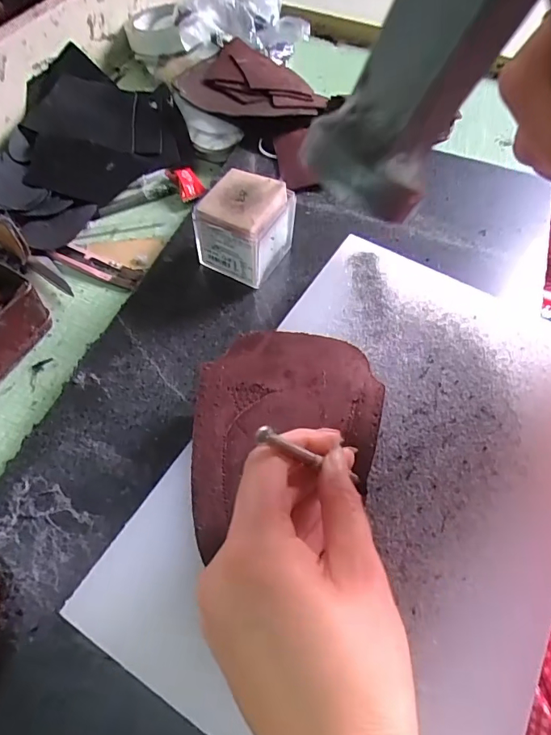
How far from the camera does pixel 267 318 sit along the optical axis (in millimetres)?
340

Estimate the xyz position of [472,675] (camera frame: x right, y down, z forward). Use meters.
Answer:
(0.087, 0.136, 0.202)

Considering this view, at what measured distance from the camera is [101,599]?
0.213m

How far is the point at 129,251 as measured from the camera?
1.302 feet

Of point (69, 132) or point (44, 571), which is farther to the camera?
point (69, 132)

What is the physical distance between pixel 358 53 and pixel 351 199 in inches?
12.13

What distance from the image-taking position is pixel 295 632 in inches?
5.71

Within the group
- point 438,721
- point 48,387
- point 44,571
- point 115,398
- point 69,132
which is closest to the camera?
point 438,721

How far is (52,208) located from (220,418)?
27.5 centimetres

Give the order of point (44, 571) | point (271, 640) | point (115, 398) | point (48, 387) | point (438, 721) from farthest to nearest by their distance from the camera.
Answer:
point (48, 387)
point (115, 398)
point (44, 571)
point (438, 721)
point (271, 640)

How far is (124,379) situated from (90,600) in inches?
5.46

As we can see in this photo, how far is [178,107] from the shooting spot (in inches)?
18.00

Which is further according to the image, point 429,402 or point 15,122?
point 15,122

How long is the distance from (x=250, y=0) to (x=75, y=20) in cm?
18.7

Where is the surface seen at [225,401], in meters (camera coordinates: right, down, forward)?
(-0.029, 0.020, 0.265)

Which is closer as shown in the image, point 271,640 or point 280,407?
point 271,640

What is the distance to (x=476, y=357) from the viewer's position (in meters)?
0.294

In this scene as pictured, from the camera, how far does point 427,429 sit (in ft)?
0.874

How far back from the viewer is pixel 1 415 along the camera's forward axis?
1.042 ft

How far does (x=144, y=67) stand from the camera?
0.525 m

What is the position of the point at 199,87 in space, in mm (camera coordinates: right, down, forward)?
(-77, -287, 471)

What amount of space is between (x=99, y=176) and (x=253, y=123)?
6.05 inches

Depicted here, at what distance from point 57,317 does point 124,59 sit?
0.366 meters
